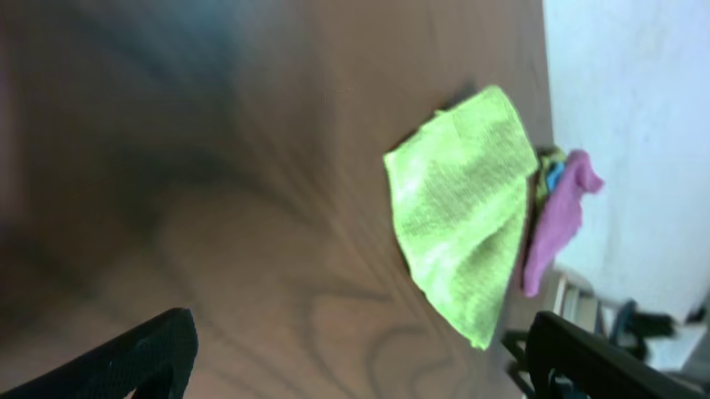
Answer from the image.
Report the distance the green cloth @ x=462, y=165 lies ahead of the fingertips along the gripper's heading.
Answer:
21 centimetres
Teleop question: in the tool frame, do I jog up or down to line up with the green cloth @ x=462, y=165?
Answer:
Down
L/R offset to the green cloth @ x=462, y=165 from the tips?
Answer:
Right by 9 centimetres
